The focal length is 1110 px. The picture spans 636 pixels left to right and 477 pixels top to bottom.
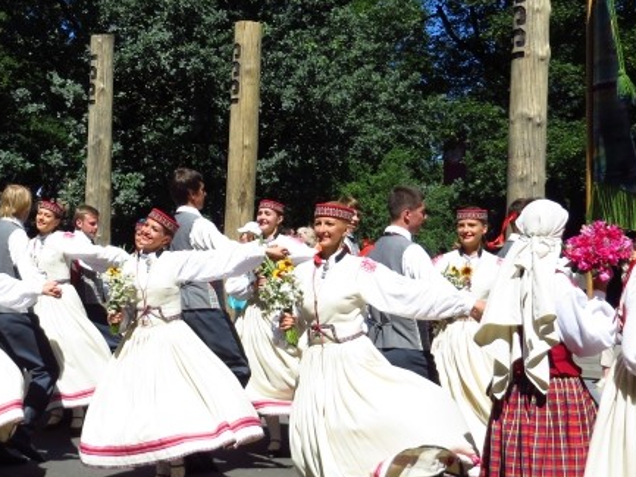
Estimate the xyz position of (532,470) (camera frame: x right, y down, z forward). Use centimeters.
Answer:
(96, 104, 504)

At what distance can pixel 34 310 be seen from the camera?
8.96m

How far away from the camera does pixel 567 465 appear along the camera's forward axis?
5048 mm

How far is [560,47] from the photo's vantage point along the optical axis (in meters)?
23.4

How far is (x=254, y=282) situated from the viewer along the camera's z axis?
7158 millimetres

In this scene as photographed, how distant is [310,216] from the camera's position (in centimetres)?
2320

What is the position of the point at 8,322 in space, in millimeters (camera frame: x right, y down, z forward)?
(-2323, 629, 8153)

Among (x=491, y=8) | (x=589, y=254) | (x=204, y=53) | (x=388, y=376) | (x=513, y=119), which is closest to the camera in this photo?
(x=589, y=254)

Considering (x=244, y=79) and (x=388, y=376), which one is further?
(x=244, y=79)

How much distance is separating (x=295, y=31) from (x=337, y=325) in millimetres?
16010

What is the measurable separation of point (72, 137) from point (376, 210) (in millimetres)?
6031

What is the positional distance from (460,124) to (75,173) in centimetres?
845

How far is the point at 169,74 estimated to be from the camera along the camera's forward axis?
2056cm

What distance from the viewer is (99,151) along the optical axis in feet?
41.9

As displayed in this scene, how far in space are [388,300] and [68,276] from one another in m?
4.24

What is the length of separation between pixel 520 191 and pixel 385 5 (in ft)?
51.3

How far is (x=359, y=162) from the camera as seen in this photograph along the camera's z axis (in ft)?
75.2

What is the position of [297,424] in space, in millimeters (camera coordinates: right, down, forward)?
(-114, 1028, 6102)

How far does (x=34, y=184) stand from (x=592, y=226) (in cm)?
1938

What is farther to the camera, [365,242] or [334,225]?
[365,242]

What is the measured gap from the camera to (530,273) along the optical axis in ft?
17.1

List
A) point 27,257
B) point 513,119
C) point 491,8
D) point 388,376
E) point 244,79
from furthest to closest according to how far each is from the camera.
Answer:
point 491,8, point 244,79, point 513,119, point 27,257, point 388,376

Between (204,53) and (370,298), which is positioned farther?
(204,53)
